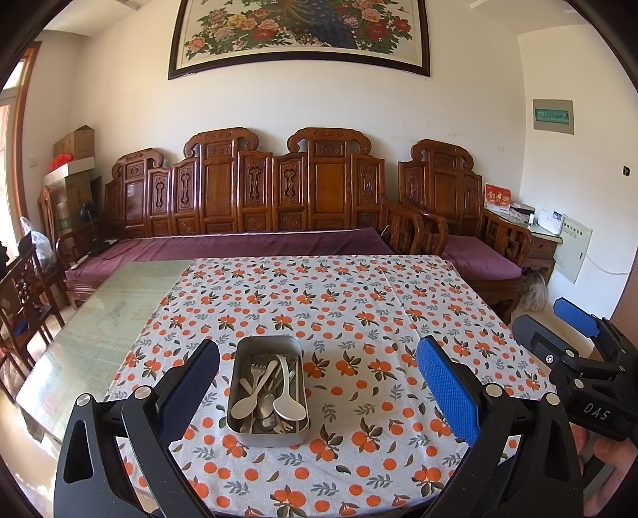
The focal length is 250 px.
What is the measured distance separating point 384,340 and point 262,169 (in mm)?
1282

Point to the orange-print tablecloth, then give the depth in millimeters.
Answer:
(359, 311), 625 millimeters

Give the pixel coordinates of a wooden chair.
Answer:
(24, 303)

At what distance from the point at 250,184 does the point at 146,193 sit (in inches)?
31.76

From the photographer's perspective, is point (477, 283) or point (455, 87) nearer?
point (477, 283)

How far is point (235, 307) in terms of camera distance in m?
0.626

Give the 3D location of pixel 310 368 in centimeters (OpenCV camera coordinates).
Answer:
(-1.6, 19.3, 46.0)

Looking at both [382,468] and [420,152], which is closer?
[382,468]

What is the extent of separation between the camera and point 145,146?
1.288 metres

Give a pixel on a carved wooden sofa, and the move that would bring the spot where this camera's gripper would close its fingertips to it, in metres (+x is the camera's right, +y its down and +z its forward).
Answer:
[255, 199], offset (-0.392, -0.479, 1.318)

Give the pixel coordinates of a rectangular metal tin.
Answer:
(297,436)

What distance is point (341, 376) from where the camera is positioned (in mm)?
442

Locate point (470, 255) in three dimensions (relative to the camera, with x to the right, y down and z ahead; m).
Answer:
(0.851, -0.089, 1.183)

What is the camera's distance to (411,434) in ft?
1.051

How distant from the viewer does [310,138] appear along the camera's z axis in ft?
4.440

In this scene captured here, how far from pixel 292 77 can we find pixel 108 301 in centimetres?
156.1

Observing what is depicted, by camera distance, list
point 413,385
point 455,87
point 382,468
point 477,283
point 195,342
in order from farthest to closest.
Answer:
1. point 455,87
2. point 477,283
3. point 195,342
4. point 413,385
5. point 382,468

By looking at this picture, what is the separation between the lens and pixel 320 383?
16.85 inches

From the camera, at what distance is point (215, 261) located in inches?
33.93

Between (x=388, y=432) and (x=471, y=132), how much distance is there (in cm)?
195.6

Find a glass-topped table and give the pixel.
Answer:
[100, 331]

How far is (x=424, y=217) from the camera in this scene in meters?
1.101
